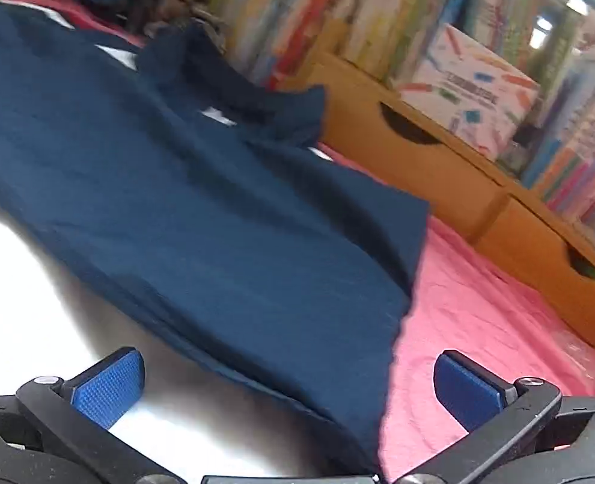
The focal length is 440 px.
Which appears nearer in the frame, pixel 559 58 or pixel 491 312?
pixel 491 312

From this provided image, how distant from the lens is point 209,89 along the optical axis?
39.8 centimetres

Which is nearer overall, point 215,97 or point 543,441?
point 543,441

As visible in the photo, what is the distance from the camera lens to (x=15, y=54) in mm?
263

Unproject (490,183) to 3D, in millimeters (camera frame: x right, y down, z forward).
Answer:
(190, -57, 416)

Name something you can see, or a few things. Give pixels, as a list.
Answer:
- jacket (173,194)

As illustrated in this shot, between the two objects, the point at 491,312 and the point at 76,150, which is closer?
the point at 76,150

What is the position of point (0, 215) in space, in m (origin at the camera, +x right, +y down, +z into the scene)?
(-0.119, -0.011, 0.153)

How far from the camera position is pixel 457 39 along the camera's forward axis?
390 millimetres

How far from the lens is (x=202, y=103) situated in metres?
0.374

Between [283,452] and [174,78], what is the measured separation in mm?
319

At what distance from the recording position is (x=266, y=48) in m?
0.476

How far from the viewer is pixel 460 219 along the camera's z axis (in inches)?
17.05

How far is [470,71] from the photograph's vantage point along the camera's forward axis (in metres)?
0.395

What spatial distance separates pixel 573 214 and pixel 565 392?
210 mm

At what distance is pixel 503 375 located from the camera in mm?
275

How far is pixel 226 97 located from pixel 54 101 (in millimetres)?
190

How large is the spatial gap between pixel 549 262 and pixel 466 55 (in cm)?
22.4
